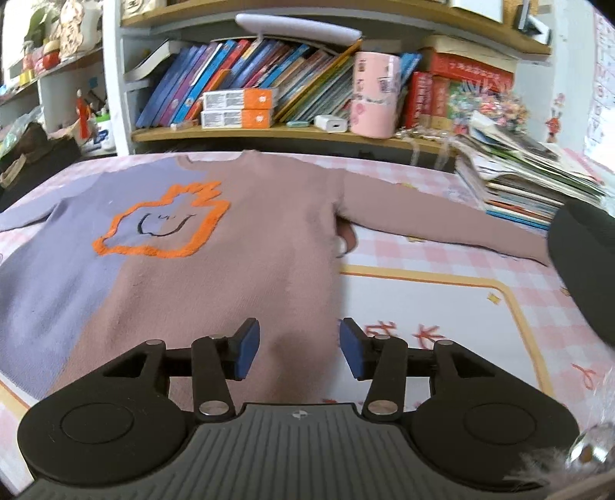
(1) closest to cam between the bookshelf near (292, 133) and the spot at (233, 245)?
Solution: The spot at (233, 245).
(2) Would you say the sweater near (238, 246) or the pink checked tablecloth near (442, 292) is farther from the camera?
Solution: The sweater.
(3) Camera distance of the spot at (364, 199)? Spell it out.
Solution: Fourteen inches.
